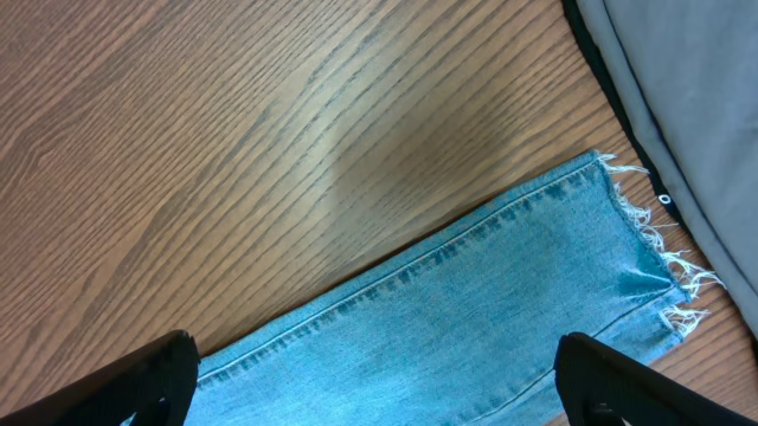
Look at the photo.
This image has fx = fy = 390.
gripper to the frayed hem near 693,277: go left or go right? To grasp the frayed hem near 693,277, the jaws have to slide right.
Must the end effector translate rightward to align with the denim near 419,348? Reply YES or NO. YES
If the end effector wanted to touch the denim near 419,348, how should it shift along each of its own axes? Using the gripper's own axes, the move from the fingertips to the denim near 419,348 is 0.033 m right, 0.151 m down and 0.157 m forward.
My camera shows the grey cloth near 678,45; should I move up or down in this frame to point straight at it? Judging by the wrist camera, the tool tip reaches alignment with the grey cloth near 678,45 by moving up.
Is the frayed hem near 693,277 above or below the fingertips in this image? The frayed hem near 693,277 appears above the fingertips in the image.
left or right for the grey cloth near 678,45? Aligning the TCP with the grey cloth near 678,45 requires a shift to the right.
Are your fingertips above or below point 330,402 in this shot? In the shot, the fingertips are above point 330,402.
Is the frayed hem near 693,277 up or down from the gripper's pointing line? In the tool frame, pointing straight at the frayed hem near 693,277 requires the gripper to move down.
